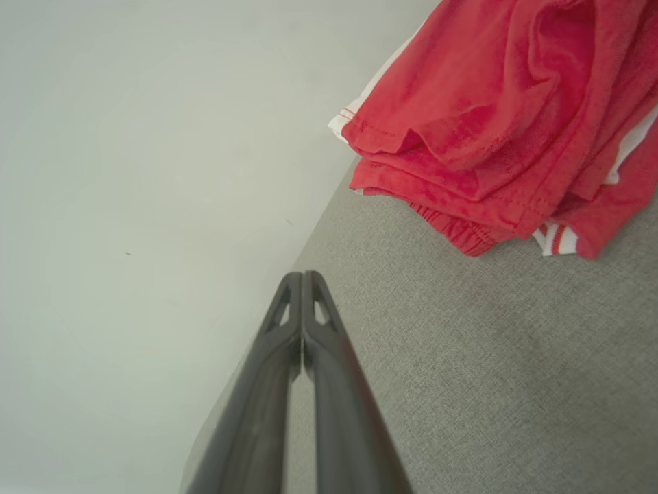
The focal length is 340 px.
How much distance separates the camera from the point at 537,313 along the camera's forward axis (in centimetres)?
16.6

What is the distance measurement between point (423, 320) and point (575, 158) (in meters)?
0.125

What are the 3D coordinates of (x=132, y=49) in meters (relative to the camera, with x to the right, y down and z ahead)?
(-0.298, -0.300, 0.510)

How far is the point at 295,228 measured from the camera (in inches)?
25.70

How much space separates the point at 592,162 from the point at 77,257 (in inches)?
29.45

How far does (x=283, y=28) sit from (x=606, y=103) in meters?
0.512

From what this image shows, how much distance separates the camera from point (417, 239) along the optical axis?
0.876ft

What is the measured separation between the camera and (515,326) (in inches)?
6.76

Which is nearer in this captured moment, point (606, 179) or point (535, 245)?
point (606, 179)

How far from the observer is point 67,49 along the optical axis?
0.495 metres

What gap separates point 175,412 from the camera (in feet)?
2.525

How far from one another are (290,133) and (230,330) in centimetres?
42.4

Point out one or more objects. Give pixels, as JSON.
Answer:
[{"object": "garment", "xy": [513, 116]}]

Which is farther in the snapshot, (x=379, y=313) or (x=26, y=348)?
(x=26, y=348)

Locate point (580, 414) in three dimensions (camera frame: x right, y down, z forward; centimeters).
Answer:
(10.5, 7.0, 13.4)

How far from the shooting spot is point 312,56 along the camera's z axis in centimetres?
55.3

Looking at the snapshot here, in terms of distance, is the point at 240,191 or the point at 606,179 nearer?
the point at 606,179

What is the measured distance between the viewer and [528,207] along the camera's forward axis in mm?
151
